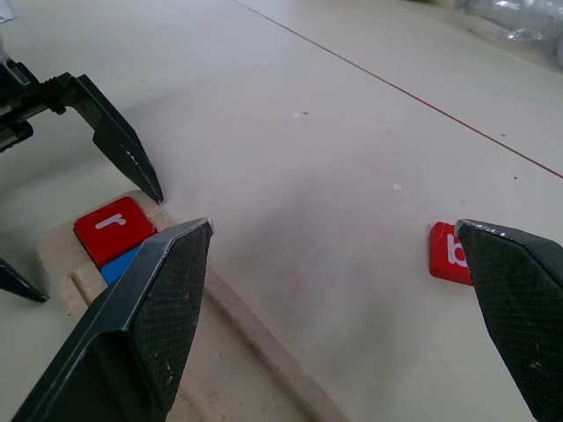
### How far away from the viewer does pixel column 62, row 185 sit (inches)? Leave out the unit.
7.8

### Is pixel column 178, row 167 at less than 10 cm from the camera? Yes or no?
no

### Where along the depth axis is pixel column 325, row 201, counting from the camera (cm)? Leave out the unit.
20.4

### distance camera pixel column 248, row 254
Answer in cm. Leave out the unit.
17.8

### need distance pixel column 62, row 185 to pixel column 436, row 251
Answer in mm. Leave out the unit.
209

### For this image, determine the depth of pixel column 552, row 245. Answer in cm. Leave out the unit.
7.3

